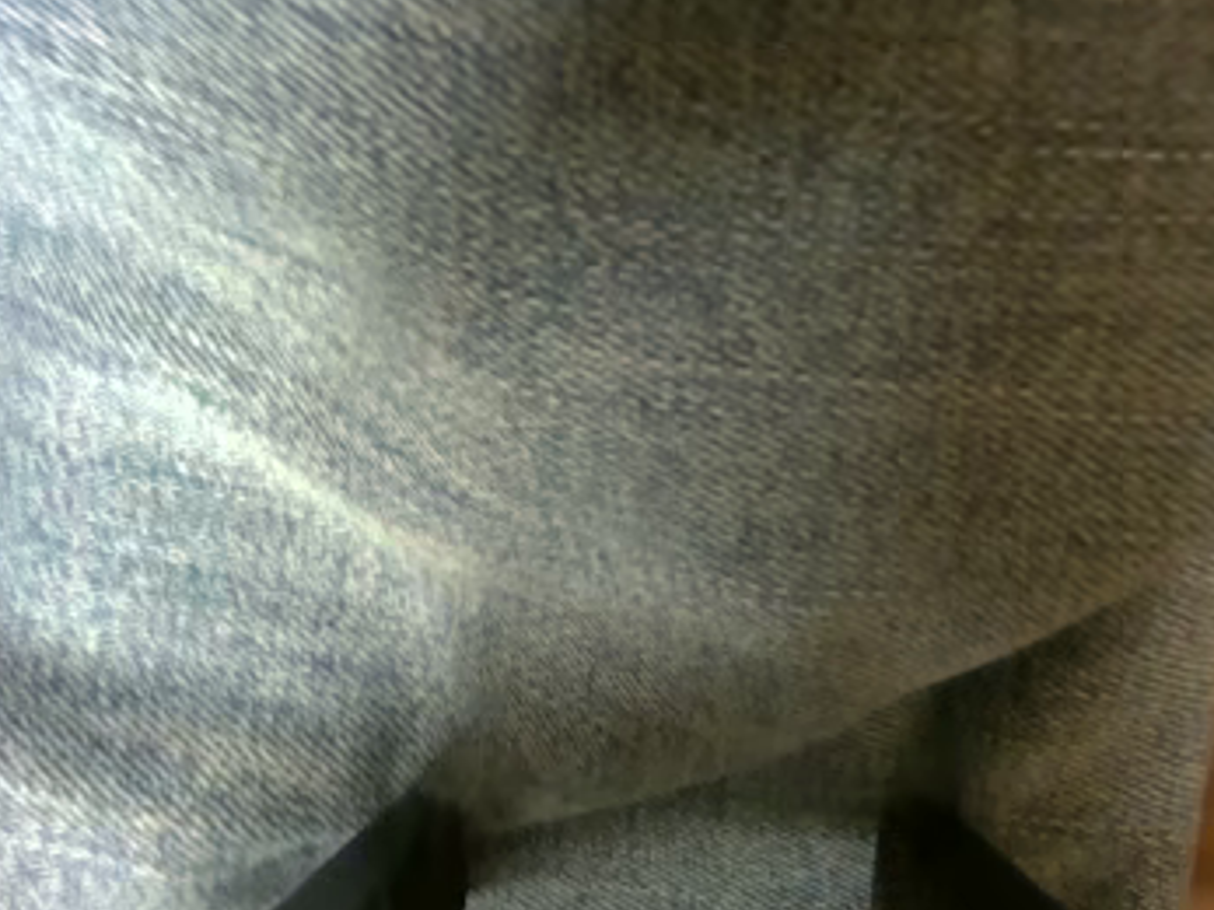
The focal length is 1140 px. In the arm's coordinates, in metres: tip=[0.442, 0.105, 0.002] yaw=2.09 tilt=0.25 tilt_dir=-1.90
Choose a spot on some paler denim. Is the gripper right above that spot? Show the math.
Paler denim: at (460, 302)
Where the gripper would land: (665, 849)
Offset right in the picture ~ -0.015 m
Offset up in the picture ~ 0.046 m
Picture right, in the arm's axes = (cos(yaw), sin(yaw)) = (cos(2.09), sin(2.09)) = (-0.496, 0.868)
Picture up, in the arm's axes = (-sin(yaw), cos(yaw)) = (-0.868, -0.496)
Move = offset right * picture right + offset up * picture up = -0.015 * (-0.496, 0.868) + 0.046 * (-0.868, -0.496) = (-0.032, -0.036) m
New position = tip + move = (0.442, 0.105) + (-0.032, -0.036) = (0.410, 0.069) m
Distance to move = sqrt((-0.032)**2 + (-0.036)**2) = 0.048 m
Lined up (within 0.02 m)? 0.048 >= 0.02, so no
